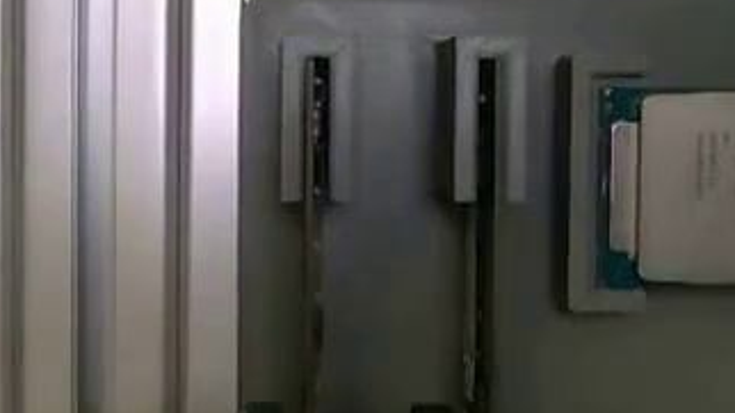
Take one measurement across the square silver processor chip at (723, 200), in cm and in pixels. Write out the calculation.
Actual span: about 4.2 cm
Endpoints: (723, 92), (723, 284)
Apparent span = 284 - 92 = 192 px
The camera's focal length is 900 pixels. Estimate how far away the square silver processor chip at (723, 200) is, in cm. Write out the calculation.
Distance = focal length * actual span / apparent span = 900 * 4.2 / 192 = 19.7 cm
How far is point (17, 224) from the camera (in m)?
0.216
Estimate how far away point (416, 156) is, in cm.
21.0
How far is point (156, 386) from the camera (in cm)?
21.7
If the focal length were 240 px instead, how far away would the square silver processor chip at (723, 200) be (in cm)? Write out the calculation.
Distance = focal length * actual span / apparent span = 240 * 4.2 / 192 = 5.2 cm
